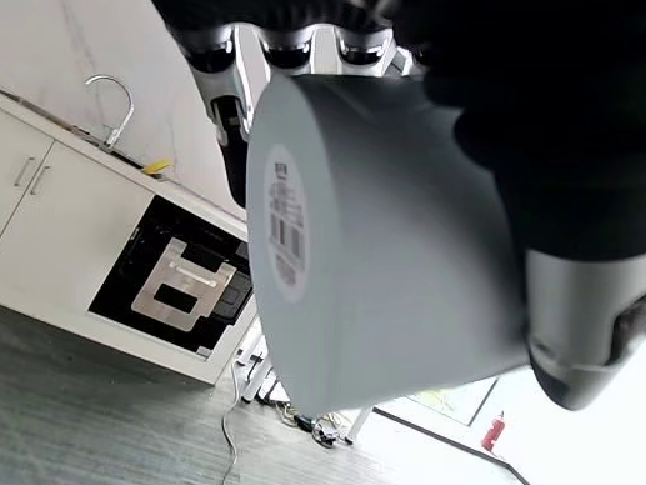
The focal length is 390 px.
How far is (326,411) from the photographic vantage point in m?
0.081

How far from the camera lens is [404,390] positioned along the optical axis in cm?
7.7

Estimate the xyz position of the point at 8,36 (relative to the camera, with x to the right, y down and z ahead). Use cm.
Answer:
(-144.5, -94.8, 190.5)

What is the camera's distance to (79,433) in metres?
1.259

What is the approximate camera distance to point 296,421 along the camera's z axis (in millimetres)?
2053

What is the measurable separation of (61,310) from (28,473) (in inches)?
31.11

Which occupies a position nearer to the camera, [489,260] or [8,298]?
[489,260]

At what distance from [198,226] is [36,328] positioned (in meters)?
0.720

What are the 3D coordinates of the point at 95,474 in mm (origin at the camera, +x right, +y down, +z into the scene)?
(-645, 662, 1155)

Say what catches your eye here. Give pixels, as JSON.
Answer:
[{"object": "cup", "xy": [369, 263]}]

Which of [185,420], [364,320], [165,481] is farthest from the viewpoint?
[185,420]

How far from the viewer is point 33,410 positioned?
1245 mm

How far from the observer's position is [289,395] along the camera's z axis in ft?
0.331

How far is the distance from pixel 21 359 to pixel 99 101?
1.277 meters

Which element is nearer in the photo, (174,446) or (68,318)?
(174,446)

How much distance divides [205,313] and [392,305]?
1.892 metres

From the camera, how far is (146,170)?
170.5cm

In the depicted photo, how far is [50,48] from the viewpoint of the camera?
6.411 ft
